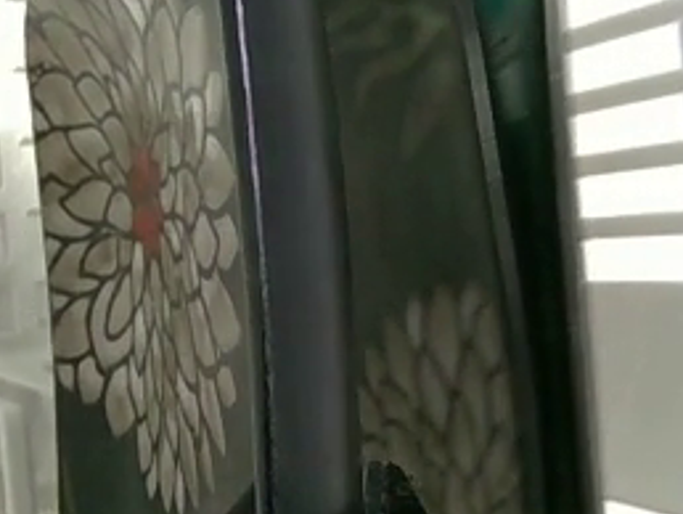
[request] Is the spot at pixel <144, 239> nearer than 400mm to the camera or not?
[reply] Yes
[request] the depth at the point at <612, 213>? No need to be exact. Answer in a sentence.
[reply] Relative to the camera, the point at <612, 213> sits at a depth of 346mm.
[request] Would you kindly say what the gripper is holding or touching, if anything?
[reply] Nothing that can be clearly seen
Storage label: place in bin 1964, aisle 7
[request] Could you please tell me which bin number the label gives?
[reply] Bin 1964
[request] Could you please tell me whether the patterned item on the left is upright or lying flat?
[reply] It appears upright
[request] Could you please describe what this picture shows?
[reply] A blurry close-up shows dark panel-like surfaces with large pale flower designs, one with a red centre, separated by a dark vertical edge, with bright striped light on the right.
